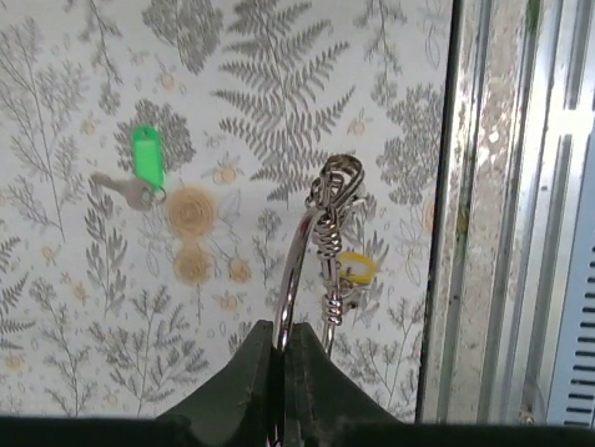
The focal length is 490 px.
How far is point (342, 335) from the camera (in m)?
0.37
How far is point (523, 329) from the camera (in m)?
0.35
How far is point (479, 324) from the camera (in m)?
0.35
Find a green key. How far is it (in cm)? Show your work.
Pixel: (149, 152)
Edges: (146, 125), (149, 182)
Apparent size = sqrt((149 - 146)^2 + (182 - 125)^2) = 57 px
Real size ≈ 4.2 cm
Depth = focal length * real size / apparent size = 490 * 4.2 / 57 = 36.1 cm
